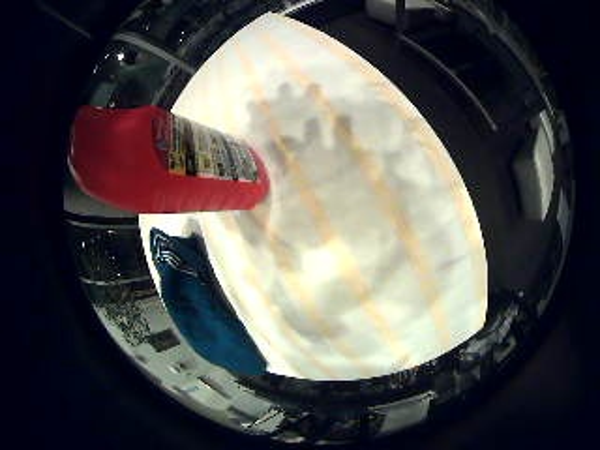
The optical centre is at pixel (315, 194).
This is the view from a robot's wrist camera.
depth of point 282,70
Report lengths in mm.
Estimated at 173 millimetres.
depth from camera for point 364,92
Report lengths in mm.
About 135 millimetres from the camera.
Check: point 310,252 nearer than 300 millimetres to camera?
Yes
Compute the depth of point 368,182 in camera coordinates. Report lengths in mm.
Somewhere near 127 millimetres.
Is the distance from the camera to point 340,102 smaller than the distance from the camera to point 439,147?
No
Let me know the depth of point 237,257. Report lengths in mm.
Close to 168 millimetres.
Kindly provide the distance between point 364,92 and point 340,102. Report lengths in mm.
Somewhere around 30 millimetres.
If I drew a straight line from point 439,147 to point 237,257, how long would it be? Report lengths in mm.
Approximately 278 millimetres.
